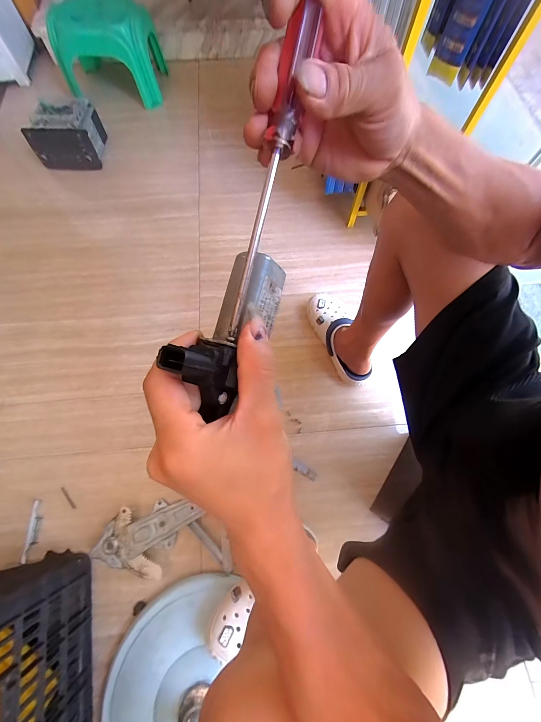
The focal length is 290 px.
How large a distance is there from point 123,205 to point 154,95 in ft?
1.232

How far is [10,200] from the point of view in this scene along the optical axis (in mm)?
896

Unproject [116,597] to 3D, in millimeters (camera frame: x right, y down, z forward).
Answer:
(-325, 499, 613)

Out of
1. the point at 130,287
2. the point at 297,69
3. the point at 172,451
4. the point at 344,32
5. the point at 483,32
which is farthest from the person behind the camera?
the point at 130,287

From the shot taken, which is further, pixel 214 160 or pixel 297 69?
pixel 214 160

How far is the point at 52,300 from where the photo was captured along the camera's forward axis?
0.836 m

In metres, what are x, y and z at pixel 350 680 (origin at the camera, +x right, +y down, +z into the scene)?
(0.045, 0.180, 0.164)

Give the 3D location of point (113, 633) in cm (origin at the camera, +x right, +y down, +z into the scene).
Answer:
(-32.5, 56.5, 60.3)

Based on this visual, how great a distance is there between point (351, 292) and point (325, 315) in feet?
0.511

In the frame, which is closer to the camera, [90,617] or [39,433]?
[90,617]

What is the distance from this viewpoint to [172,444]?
0.464 ft

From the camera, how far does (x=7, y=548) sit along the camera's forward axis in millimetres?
638

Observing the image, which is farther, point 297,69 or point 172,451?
point 297,69

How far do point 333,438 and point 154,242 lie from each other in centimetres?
78.4

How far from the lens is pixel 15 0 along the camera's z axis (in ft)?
3.042

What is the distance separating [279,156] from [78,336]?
0.826 meters

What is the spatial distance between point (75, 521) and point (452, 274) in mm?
872

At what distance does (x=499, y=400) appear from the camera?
352 millimetres

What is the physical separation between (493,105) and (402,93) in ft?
2.686

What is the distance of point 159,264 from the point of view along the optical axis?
0.878m

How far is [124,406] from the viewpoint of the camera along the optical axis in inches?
29.43

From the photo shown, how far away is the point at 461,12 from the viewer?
0.527 m

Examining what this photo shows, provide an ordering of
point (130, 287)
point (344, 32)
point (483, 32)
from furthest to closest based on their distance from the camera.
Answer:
1. point (130, 287)
2. point (483, 32)
3. point (344, 32)
